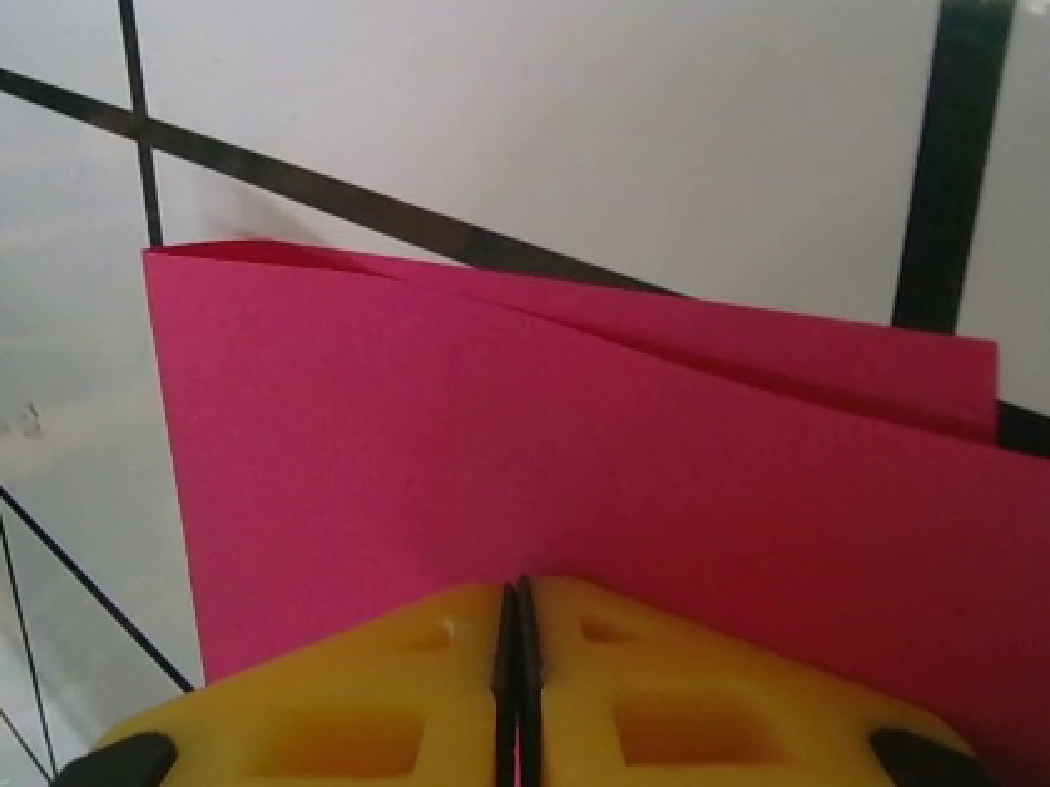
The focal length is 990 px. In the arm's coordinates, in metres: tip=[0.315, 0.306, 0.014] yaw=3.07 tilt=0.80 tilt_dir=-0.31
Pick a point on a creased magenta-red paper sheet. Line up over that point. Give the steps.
Creased magenta-red paper sheet: pixel (389, 442)
Where the gripper would land: (538, 619)
Offset right in the image ≈ -0.016 m
Offset up in the image ≈ 0.015 m
Image right, in the arm's axes = (cos(yaw), sin(yaw)) = (cos(3.07), sin(3.07)) = (-0.997, 0.072)
Image up, in the arm's axes = (-sin(yaw), cos(yaw)) = (-0.072, -0.997)
Move = offset right * image right + offset up * image up = -0.016 * (-0.997, 0.072) + 0.015 * (-0.072, -0.997) = (0.015, -0.016) m
Goal = tip + move = (0.315, 0.306) + (0.015, -0.016) = (0.330, 0.290) m
Length of the move = sqrt(0.015^2 + (-0.016)^2) = 0.022 m
Lined up to begin with (within 0.02 m)? 0.022 >= 0.02, so no
